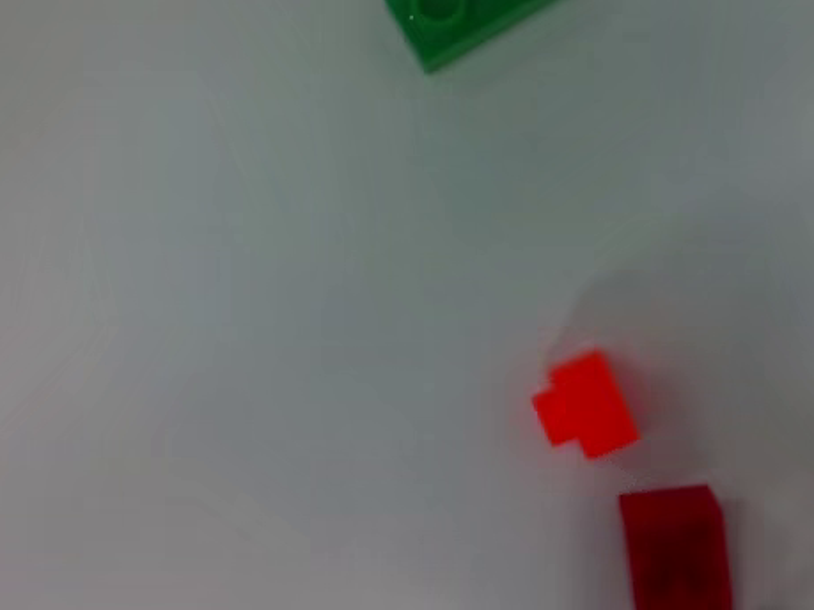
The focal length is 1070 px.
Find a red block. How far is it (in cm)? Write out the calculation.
Pixel: (674, 525)
Endpoints: (629, 557), (726, 546)
Size in the image = √((726 - 629)² + (557 - 546)²) = 98 px
True size ≈ 1.6 cm
Depth = focal length × true size / size in the image = 1070 × 1.6 / 98 = 17.5 cm
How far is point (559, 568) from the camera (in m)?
0.193
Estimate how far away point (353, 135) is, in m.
0.203
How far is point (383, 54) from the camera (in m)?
0.204
